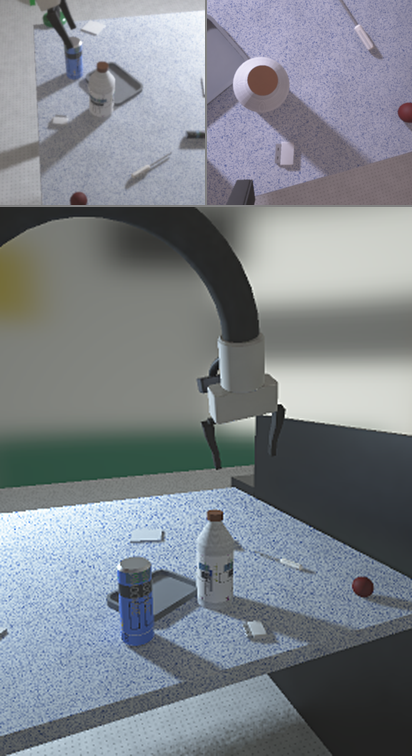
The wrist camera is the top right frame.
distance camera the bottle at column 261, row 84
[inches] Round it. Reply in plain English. Looking through the camera, the bottle at column 261, row 84 is about 8 inches away.
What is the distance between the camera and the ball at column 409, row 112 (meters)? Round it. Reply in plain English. The ball at column 409, row 112 lies at roughly 0.41 meters from the camera.
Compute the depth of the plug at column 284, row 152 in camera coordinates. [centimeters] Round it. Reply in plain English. The distance from the camera to the plug at column 284, row 152 is 38 centimeters.
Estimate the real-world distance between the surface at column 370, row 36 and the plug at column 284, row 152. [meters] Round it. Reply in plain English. The straight-line distance between the surface at column 370, row 36 and the plug at column 284, row 152 is 0.28 meters.
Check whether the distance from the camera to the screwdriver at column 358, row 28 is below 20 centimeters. Nope.
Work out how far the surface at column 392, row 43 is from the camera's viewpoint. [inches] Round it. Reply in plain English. The estimated depth of the surface at column 392, row 43 from the camera is 17 inches.
